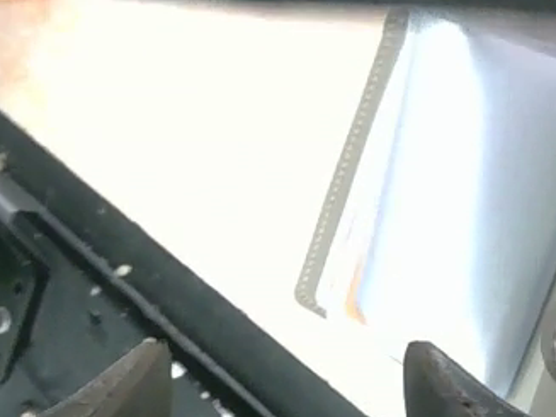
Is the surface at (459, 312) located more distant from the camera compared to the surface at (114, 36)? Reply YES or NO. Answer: NO
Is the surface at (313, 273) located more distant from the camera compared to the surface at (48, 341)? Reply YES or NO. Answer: NO
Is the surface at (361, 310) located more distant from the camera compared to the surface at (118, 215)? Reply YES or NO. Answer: NO
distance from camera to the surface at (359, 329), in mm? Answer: The surface at (359, 329) sits about 244mm away.
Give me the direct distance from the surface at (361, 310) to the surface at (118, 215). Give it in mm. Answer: Close to 149mm.
